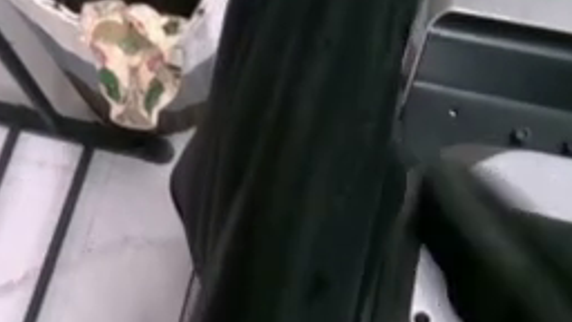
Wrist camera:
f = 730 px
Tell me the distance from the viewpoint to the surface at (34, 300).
110.1 cm

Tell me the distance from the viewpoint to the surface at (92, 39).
69.3 cm

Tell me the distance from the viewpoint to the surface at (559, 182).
40.9 cm

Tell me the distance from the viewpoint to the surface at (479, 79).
43.4 cm

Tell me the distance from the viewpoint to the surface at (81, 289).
111.3 cm

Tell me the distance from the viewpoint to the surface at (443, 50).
42.5 cm

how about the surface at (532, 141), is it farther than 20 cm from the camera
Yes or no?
Yes

